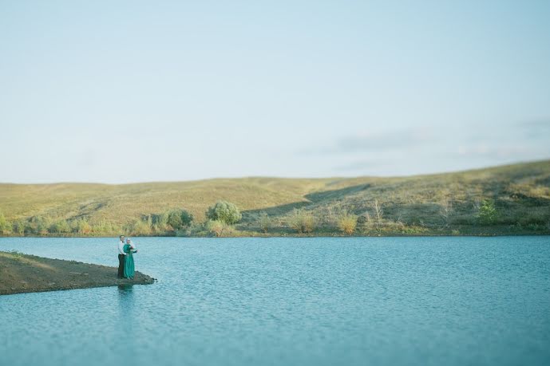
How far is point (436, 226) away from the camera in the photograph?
55056 mm

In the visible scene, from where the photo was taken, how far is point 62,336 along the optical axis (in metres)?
13.8

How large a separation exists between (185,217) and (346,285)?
146 feet

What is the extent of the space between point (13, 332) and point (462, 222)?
159 ft

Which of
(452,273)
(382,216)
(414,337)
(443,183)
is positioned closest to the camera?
(414,337)

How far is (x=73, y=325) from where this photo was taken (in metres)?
14.9

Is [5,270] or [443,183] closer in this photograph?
[5,270]

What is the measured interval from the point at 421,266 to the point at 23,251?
95.3ft

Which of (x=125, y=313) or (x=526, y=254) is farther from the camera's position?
(x=526, y=254)

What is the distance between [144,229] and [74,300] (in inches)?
1769

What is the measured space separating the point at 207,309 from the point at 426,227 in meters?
41.7

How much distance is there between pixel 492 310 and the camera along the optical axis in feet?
55.4

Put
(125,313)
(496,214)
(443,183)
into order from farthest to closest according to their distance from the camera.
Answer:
1. (443,183)
2. (496,214)
3. (125,313)

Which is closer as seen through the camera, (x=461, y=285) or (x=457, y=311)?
(x=457, y=311)

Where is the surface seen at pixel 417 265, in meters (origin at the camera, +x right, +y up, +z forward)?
(7.67, -4.42, 29.21)

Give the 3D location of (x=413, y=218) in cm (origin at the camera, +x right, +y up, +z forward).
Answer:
(1548, -391, 6048)

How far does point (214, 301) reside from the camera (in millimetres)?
18584

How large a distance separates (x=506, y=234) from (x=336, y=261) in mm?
23609

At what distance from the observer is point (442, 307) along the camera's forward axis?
17544mm

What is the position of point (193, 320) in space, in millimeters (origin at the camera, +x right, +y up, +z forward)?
(-2416, -4064, 15677)

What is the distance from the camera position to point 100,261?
3218 centimetres

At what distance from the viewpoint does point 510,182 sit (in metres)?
66.4

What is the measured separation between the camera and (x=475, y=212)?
5863 cm
